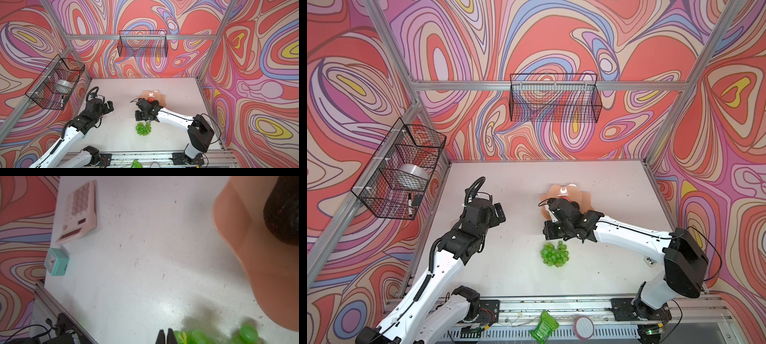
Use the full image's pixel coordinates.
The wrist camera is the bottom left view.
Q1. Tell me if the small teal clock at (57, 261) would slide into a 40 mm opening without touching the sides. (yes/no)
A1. no

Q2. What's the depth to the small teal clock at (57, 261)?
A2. 344 mm

